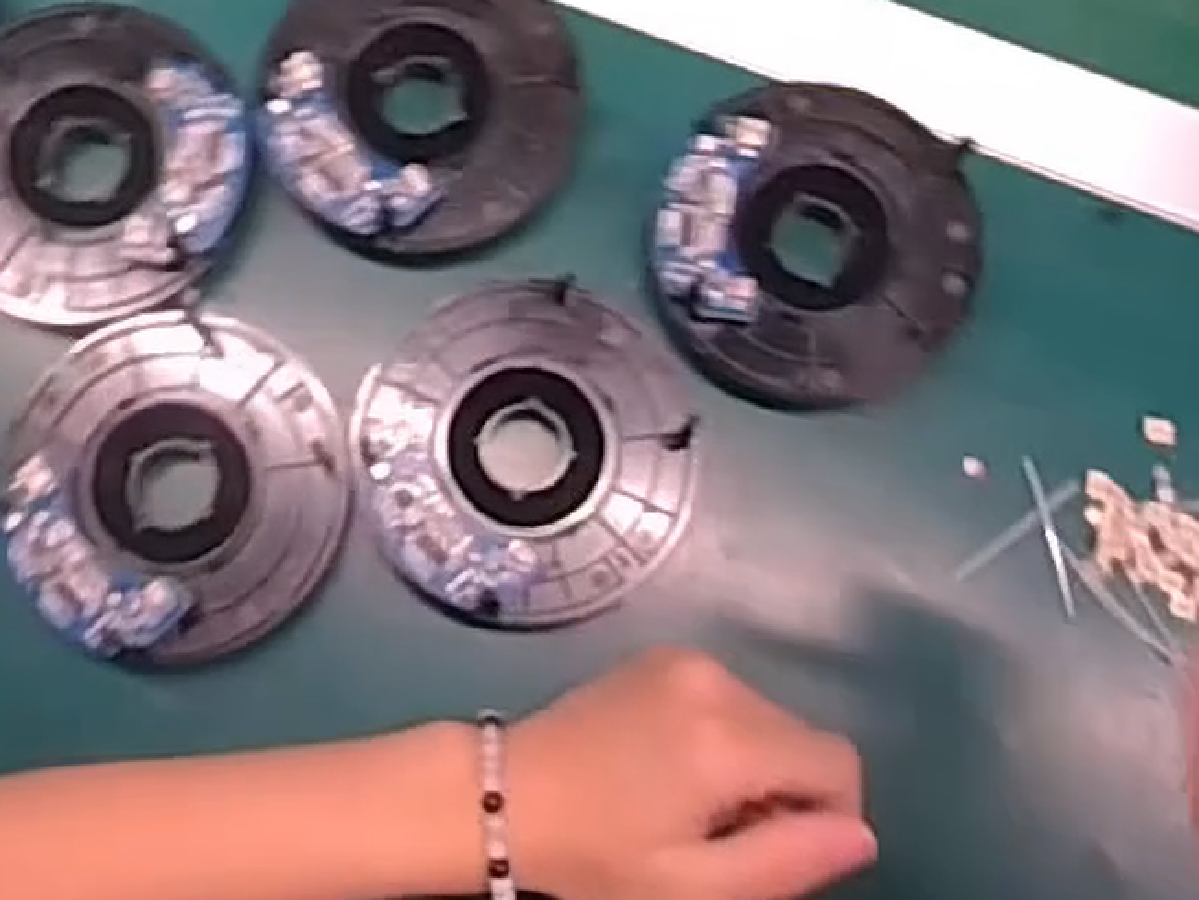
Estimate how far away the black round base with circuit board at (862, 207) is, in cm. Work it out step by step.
Endpoints: (646, 250), (982, 250)
Actual size ≈ 10.4 cm
Size in pixels = 982 − 646 = 336 px
Focal length ≈ 1390 px
Distance = focal length × actual size ÷ size in pixels = 1390 × 10.4 ÷ 336 = 43.0 cm
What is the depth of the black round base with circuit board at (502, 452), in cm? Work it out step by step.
Endpoints: (526, 278), (529, 631)
Actual size ≈ 10.6 cm
Size in pixels = √((529 − 526)² + (631 − 278)²) = 353 px
Distance = focal length × actual size ÷ size in pixels = 1390 × 10.6 ÷ 353 = 41.7 cm
